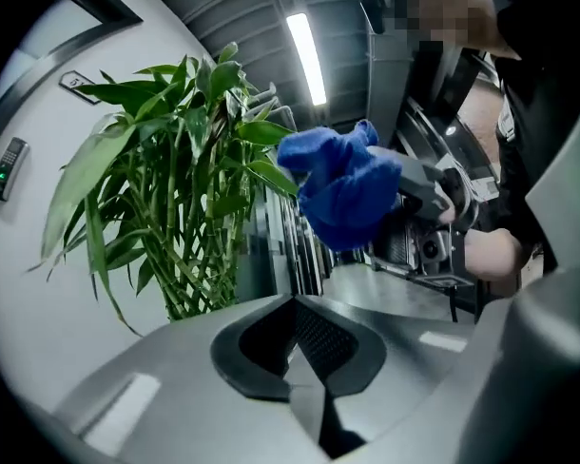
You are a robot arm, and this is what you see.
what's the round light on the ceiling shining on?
the bright ceiling light isn't round, it's a long straight strip.
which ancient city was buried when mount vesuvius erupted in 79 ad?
pompeii was buried, along with nearby towns like herculaneum.
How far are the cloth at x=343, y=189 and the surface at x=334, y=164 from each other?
~1.8 centimetres
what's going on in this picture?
a fisheye view past a grey gripper shows a leafy green plant by a white wall, with a bunched-up blue cloth held up by a device and part of a person on the right.
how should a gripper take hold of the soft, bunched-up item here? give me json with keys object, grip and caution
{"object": "cloth", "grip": "pinch a thick fold and close gently", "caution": "wait until the other device lets go before pulling"}
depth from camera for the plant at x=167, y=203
~23.6 centimetres
